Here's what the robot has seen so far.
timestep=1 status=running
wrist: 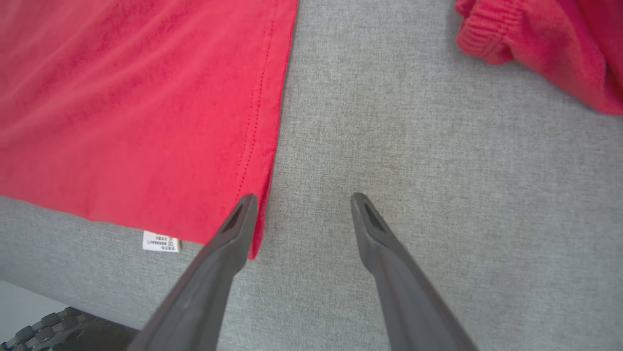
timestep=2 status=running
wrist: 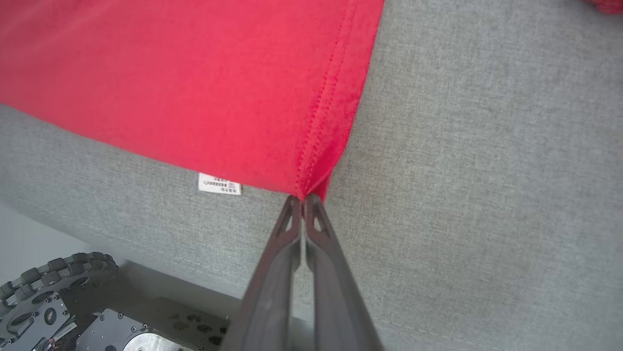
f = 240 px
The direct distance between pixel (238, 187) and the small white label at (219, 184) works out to 1cm.
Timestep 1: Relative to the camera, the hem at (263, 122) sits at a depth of 13cm.
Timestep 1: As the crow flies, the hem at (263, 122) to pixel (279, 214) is 5cm.
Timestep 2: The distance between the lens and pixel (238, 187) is 12cm.
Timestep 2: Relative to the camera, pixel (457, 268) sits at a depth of 11cm.
